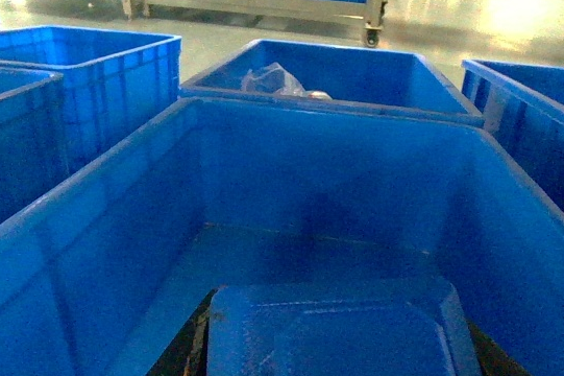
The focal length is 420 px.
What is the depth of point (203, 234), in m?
0.504
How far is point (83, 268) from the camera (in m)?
0.274
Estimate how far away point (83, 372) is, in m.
0.285
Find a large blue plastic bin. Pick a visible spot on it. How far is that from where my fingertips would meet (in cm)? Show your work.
Where the fingertips would meet: at (326, 309), depth: about 10.0 cm
Large blue plastic bin: at (316, 365), depth: about 6.7 cm
Ahead = object depth - fingertip depth = 6.7 - 10.0 = -3.3 cm
Right of the fingertips: about -0.5 cm
Down from the fingertips: about 0.1 cm
Distance = sqrt(ahead^2 + right^2 + down^2) = sqrt((-3.3)^2 + (-0.5)^2 + 0.1^2) = 3.3 cm
